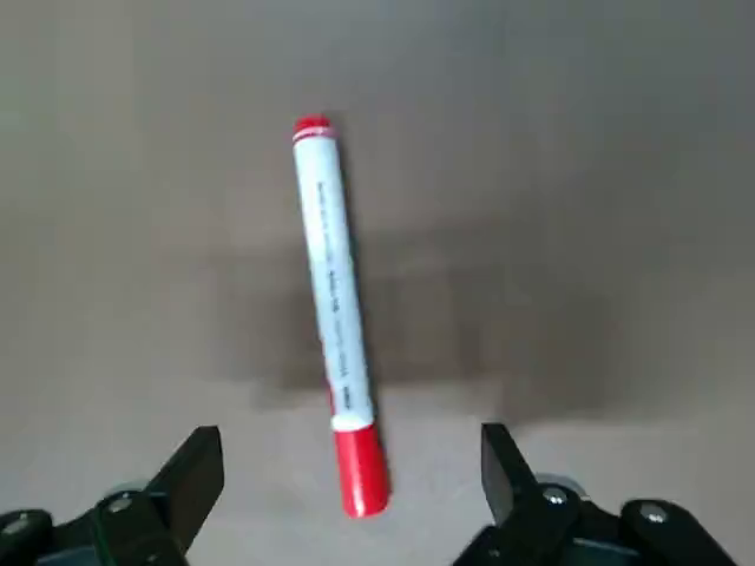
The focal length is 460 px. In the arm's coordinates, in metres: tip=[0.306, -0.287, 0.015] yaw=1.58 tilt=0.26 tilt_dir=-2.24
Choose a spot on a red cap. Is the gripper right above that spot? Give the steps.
Red cap: pixel (360, 473)
Spot straight below the gripper: (355, 443)
Gap right in the picture ≈ 0.002 m
Gap up in the picture ≈ -0.010 m
Picture right, in the arm's axes = (cos(yaw), sin(yaw)) = (cos(1.58), sin(1.58)) = (-0.009, 1.000)
Picture up, in the arm's axes = (-sin(yaw), cos(yaw)) = (-1.000, -0.009)
Move = gap right × picture right + gap up × picture up = 0.002 × (-0.009, 1.000) + (-0.010) × (-1.000, -0.009) = (0.010, 0.002) m
Goal = tip + move = (0.306, -0.287) + (0.010, 0.002) = (0.316, -0.285) m
Length of the move = √(0.010² + 0.002²) = 0.010 m
Lined up (within 0.02 m)? 0.010 < 0.02, so yes
